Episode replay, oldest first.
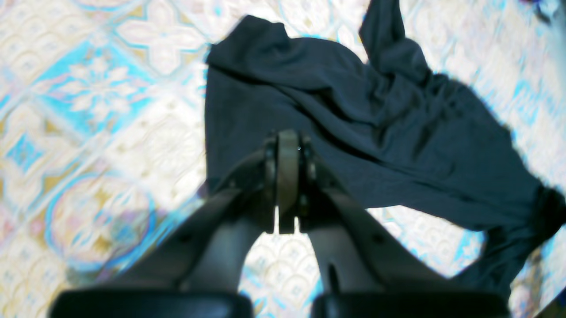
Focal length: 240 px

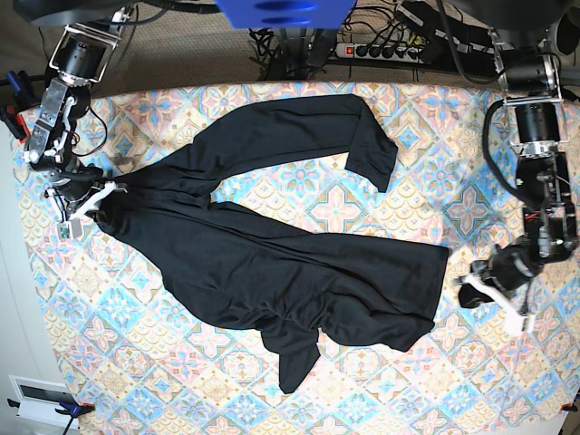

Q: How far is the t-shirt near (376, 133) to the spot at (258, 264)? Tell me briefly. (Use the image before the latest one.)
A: Around 23.5 cm, point to point.
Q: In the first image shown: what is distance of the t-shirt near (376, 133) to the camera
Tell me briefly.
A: Looks like 34.3 cm.
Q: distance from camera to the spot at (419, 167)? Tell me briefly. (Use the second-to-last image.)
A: 35.9 cm or so.
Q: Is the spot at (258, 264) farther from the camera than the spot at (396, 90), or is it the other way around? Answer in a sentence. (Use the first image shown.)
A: That would be the spot at (396, 90).
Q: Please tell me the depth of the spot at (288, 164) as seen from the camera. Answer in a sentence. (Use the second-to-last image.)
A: The spot at (288, 164) sits about 9.8 cm away.
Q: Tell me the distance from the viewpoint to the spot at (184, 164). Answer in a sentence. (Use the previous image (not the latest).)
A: It's 25.3 cm away.
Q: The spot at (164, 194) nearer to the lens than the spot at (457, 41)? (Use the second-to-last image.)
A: yes
